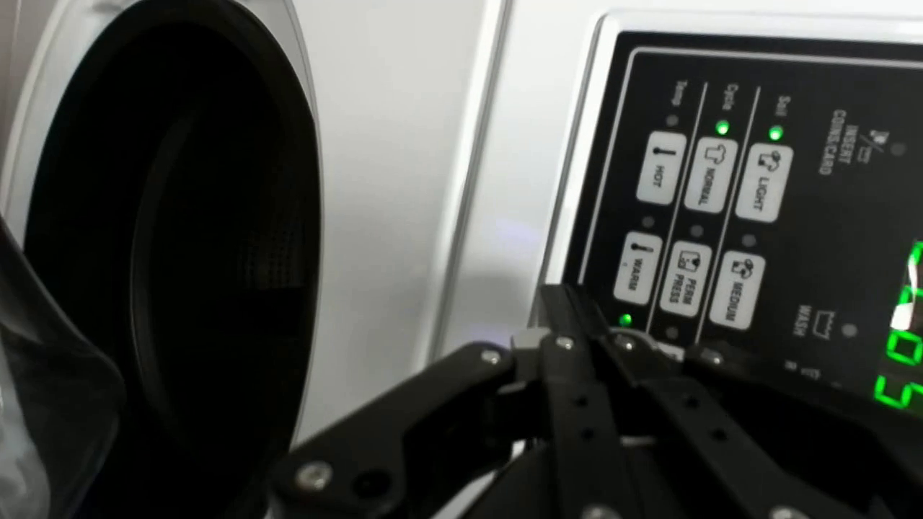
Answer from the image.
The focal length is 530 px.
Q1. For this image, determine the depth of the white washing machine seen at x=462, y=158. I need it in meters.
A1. 0.209m

